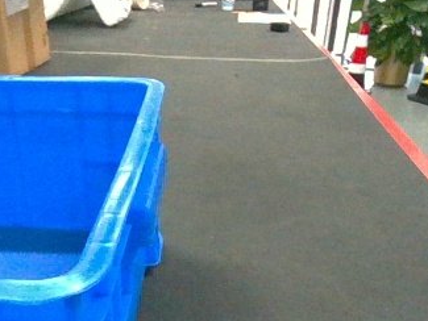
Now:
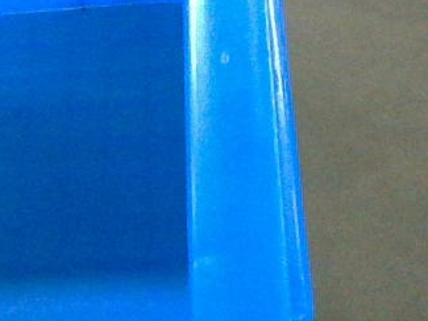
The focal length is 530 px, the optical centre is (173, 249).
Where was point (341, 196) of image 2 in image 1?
[255, 223]
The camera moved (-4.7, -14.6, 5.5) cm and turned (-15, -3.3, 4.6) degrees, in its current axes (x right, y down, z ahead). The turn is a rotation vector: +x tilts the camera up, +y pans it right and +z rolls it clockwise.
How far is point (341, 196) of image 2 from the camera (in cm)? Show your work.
Same point in image 1: (255, 223)
Lens distortion: small
Corrected for the turn = (255, 223) rotated by (15, 3.3, -4.6) degrees = (283, 69)
Parallax in y = 69 - 196 = -127 px
Pixels from centre = 69 - 249 = -180 px
Depth = (focal length × move down - pixels from centre × move ahead) / parallax = (530 × (-14.6) - (-180) × 5.5) / (-127) = (-7738 - (-990)) / (-127) = -6748 / (-127) = 53.1 cm
